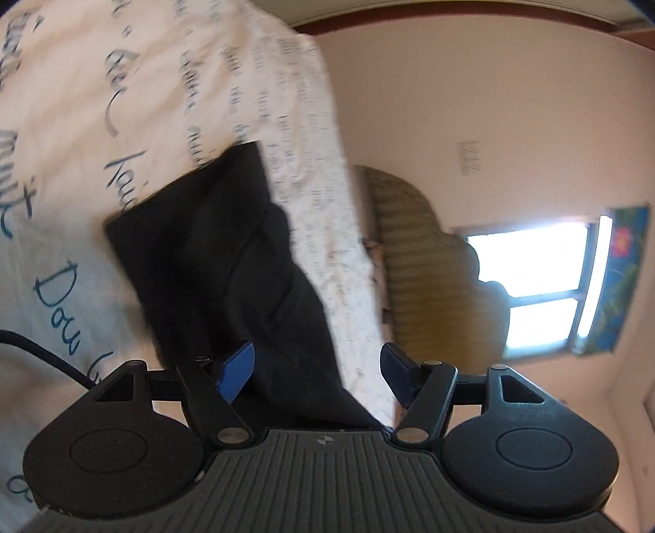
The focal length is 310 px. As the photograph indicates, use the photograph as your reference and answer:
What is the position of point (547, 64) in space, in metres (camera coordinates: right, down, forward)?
(1.168, -1.099, 0.987)

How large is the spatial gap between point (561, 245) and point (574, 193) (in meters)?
0.337

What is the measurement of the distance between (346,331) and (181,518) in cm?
54.2

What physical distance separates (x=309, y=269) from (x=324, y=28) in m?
1.379

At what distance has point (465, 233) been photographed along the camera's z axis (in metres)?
1.538

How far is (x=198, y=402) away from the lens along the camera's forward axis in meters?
0.072

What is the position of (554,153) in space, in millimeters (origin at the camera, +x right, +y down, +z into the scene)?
(1243, -657, 1214)

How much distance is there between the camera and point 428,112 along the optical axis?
1.300m

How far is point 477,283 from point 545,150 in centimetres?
87.2

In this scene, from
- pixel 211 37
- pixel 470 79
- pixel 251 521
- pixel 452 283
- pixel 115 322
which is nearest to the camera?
pixel 251 521

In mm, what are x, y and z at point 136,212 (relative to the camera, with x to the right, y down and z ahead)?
(-86, -29, 121)

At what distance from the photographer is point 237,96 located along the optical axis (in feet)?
0.699

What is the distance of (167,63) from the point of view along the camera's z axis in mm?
128

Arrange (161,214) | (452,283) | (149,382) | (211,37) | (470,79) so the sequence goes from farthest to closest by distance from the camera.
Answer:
(452,283)
(470,79)
(211,37)
(161,214)
(149,382)

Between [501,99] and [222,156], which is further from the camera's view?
[501,99]

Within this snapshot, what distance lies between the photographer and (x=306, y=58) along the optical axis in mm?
428

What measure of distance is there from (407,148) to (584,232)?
1234mm

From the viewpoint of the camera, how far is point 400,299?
69.24 inches

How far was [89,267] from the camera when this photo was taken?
0.102 meters

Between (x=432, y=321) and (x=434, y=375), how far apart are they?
183.6cm

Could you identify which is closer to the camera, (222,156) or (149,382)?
(149,382)

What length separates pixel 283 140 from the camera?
337mm

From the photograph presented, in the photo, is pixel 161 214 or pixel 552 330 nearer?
pixel 161 214
